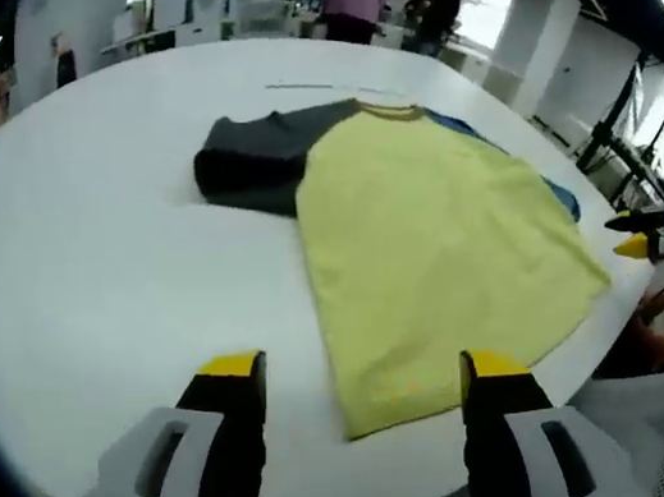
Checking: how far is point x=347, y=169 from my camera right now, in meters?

0.277 meters

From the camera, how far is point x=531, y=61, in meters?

2.405 meters

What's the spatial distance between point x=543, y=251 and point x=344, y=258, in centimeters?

23.2 centimeters

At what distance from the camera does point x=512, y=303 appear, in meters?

0.196 meters

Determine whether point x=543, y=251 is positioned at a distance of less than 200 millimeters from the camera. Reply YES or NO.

NO

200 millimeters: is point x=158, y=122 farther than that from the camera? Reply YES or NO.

YES

